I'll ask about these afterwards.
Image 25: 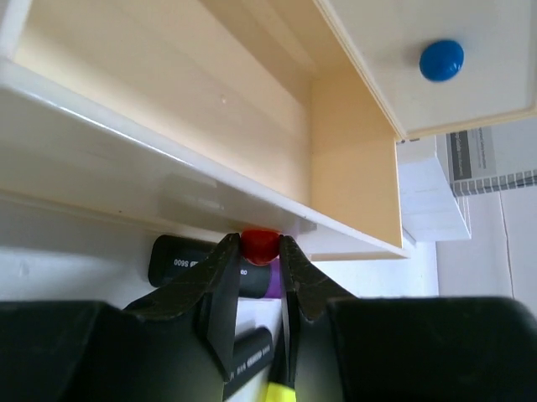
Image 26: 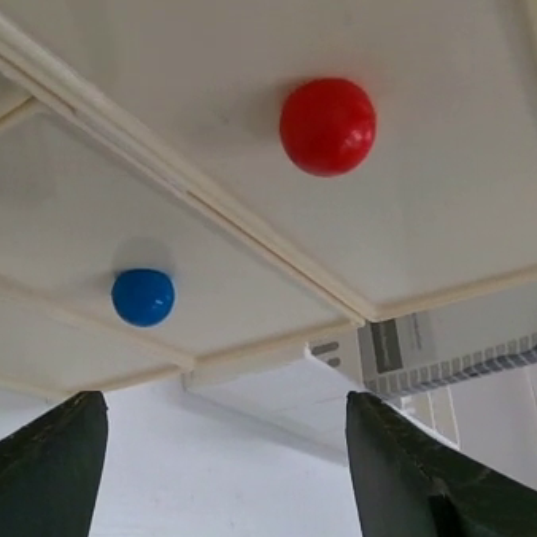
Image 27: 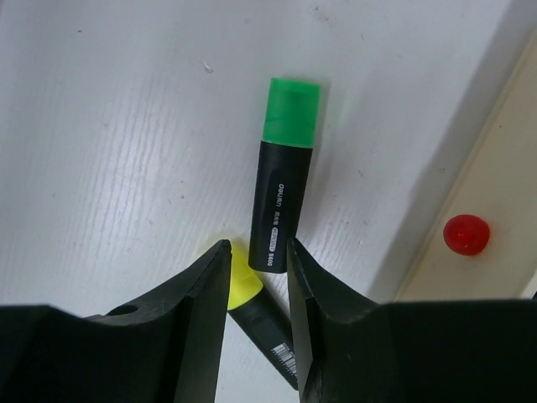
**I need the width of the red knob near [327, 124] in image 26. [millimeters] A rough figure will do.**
19

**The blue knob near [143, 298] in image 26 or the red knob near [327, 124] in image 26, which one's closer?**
red knob

